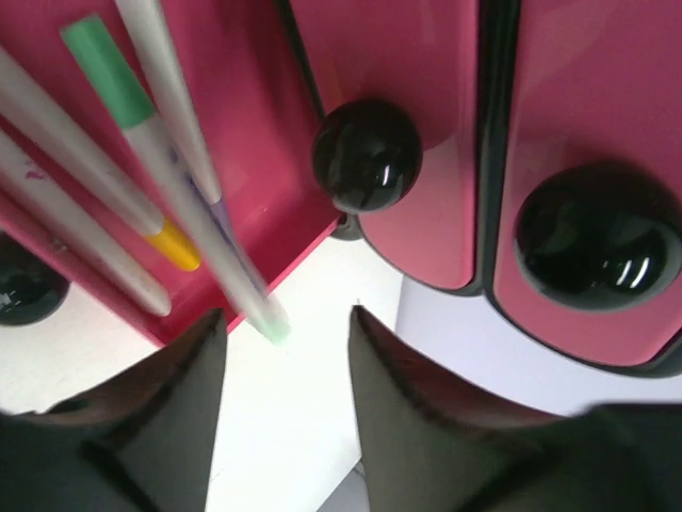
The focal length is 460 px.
In the gripper's forward direction, the gap from the tips to the green-capped marker at pixel column 91, row 43 measures 49 millimeters.
The straight-line distance between the gripper tips and the pink drawer at pixel column 247, row 90 is 95 millimeters.
In the left-right direction, the green-capped marker at pixel column 91, row 43 is displaced from the claw by 55 millimeters to the left.
